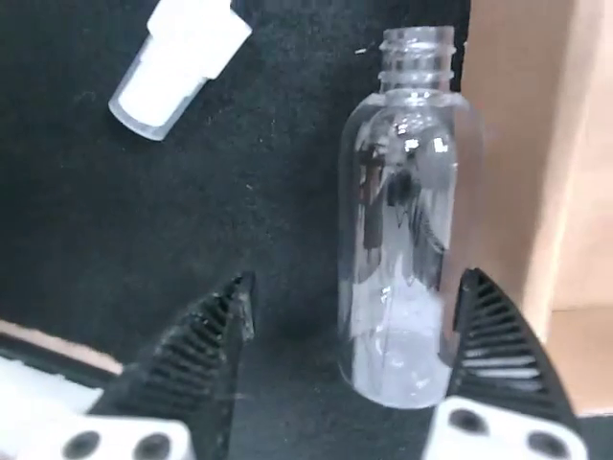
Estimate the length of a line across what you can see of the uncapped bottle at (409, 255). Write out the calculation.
Physical size ≈ 11.1 cm
Edges: (409, 407), (411, 29)
Size in pixels = √((411 − 409)² + (407 − 29)²) = 378 px
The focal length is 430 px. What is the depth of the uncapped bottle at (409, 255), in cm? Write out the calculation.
Distance = focal length × physical size ÷ size in pixels = 430 × 11.1 ÷ 378 = 12.6 cm
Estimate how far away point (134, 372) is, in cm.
9.1
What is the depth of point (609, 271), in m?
0.165
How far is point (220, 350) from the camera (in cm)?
10.0
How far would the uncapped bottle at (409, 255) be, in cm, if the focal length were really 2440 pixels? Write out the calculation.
Distance = focal length × physical size ÷ size in pixels = 2440 × 11.1 ÷ 378 = 71.7 cm
